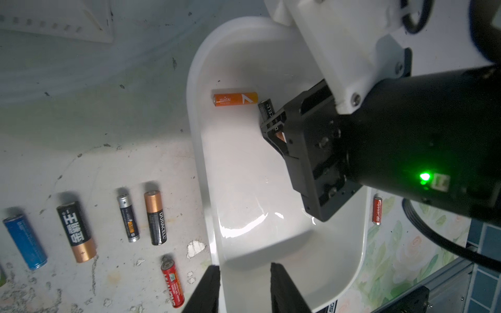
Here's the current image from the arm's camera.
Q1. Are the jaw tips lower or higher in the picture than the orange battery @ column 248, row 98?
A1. Lower.

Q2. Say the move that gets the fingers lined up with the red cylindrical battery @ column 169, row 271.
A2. 3.0 inches to the left, then 3.2 inches down.

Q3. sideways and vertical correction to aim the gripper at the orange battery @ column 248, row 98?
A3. 0.1 inches to the right, then 2.6 inches up.

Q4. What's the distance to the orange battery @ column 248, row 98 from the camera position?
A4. 6.9 inches.

